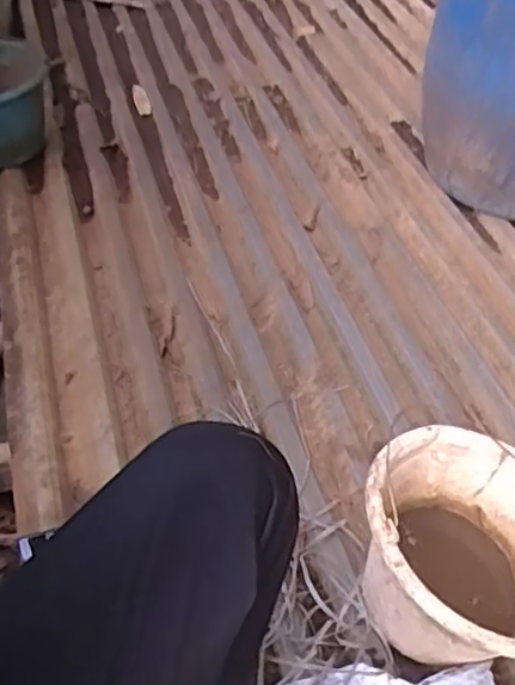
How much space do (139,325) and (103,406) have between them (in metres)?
0.197

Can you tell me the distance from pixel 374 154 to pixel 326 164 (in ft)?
0.450

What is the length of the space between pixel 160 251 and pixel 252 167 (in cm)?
32.7

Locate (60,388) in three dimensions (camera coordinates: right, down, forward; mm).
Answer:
(-288, 67, 1028)

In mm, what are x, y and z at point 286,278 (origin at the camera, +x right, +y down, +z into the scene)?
(48, -106, 1235)

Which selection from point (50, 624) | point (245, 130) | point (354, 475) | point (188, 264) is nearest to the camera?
point (50, 624)

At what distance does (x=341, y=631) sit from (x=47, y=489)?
40.5 cm

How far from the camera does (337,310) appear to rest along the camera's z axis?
3.885 ft

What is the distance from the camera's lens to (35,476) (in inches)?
35.06

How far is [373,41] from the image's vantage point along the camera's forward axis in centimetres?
194.7

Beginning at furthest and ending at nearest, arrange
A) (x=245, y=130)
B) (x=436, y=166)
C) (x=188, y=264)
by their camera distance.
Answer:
(x=245, y=130) > (x=436, y=166) > (x=188, y=264)

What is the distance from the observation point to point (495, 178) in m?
1.348

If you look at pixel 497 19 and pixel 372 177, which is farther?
pixel 372 177

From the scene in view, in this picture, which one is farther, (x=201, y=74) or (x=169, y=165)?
(x=201, y=74)

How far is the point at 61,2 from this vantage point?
6.390ft

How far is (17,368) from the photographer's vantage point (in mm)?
1038

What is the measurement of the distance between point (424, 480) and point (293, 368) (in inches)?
12.84

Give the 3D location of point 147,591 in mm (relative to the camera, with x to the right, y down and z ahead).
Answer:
(-71, 161, 445)

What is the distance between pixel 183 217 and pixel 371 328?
1.383ft

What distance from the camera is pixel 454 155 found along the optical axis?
134.2 centimetres

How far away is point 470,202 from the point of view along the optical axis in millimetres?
1414

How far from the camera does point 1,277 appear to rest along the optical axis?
3.899 feet

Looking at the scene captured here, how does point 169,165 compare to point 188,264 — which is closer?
point 188,264
